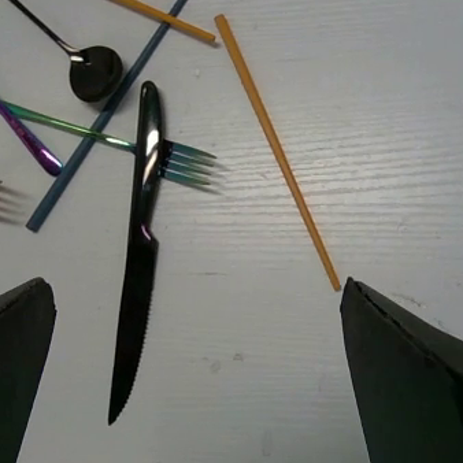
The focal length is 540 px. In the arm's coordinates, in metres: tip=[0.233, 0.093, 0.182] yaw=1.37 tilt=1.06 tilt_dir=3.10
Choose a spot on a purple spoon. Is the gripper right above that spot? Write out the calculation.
Purple spoon: pixel (17, 123)
Where the gripper would land: (287, 305)
Gap right in the picture ≈ -0.186 m
Gap up in the picture ≈ 0.123 m
Picture right, in the arm's axes = (cos(yaw), sin(yaw)) = (cos(1.37), sin(1.37)) = (0.199, 0.980)
Picture up, in the arm's axes = (-sin(yaw), cos(yaw)) = (-0.980, 0.199)
Move = gap right * picture right + gap up * picture up = -0.186 * (0.199, 0.980) + 0.123 * (-0.980, 0.199) = (-0.158, -0.158) m
Target = tip + move = (0.233, 0.093) + (-0.158, -0.158) = (0.075, -0.065) m
Distance to move = sqrt((-0.158)^2 + (-0.158)^2) = 0.223 m
Lined up (within 0.02 m)? 0.223 >= 0.02, so no
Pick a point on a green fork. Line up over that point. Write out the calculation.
Green fork: pixel (95, 139)
Where the gripper would land: (287, 305)
Gap right in the picture ≈ -0.127 m
Gap up in the picture ≈ 0.109 m
Picture right, in the arm's axes = (cos(yaw), sin(yaw)) = (cos(1.37), sin(1.37)) = (0.199, 0.980)
Picture up, in the arm's axes = (-sin(yaw), cos(yaw)) = (-0.980, 0.199)
Move = gap right * picture right + gap up * picture up = -0.127 * (0.199, 0.980) + 0.109 * (-0.980, 0.199) = (-0.132, -0.103) m
Target = tip + move = (0.233, 0.093) + (-0.132, -0.103) = (0.101, -0.010) m
Distance to move = sqrt((-0.132)^2 + (-0.103)^2) = 0.167 m
Lined up to begin with (within 0.02 m)? 0.167 >= 0.02, so no
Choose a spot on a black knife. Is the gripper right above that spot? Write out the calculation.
Black knife: pixel (141, 251)
Where the gripper would land: (287, 305)
Gap right in the picture ≈ -0.090 m
Gap up in the picture ≈ 0.033 m
Picture right, in the arm's axes = (cos(yaw), sin(yaw)) = (cos(1.37), sin(1.37)) = (0.199, 0.980)
Picture up, in the arm's axes = (-sin(yaw), cos(yaw)) = (-0.980, 0.199)
Move = gap right * picture right + gap up * picture up = -0.090 * (0.199, 0.980) + 0.033 * (-0.980, 0.199) = (-0.050, -0.082) m
Target = tip + move = (0.233, 0.093) + (-0.050, -0.082) = (0.183, 0.011) m
Distance to move = sqrt((-0.050)^2 + (-0.082)^2) = 0.096 m
Lined up (within 0.02 m)? 0.096 >= 0.02, so no
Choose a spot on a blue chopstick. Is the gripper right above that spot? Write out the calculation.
Blue chopstick: pixel (110, 108)
Where the gripper would land: (287, 305)
Gap right in the picture ≈ -0.116 m
Gap up in the picture ≈ 0.128 m
Picture right, in the arm's axes = (cos(yaw), sin(yaw)) = (cos(1.37), sin(1.37)) = (0.199, 0.980)
Picture up, in the arm's axes = (-sin(yaw), cos(yaw)) = (-0.980, 0.199)
Move = gap right * picture right + gap up * picture up = -0.116 * (0.199, 0.980) + 0.128 * (-0.980, 0.199) = (-0.149, -0.088) m
Target = tip + move = (0.233, 0.093) + (-0.149, -0.088) = (0.084, 0.005) m
Distance to move = sqrt((-0.149)^2 + (-0.088)^2) = 0.173 m
Lined up (within 0.02 m)? 0.173 >= 0.02, so no
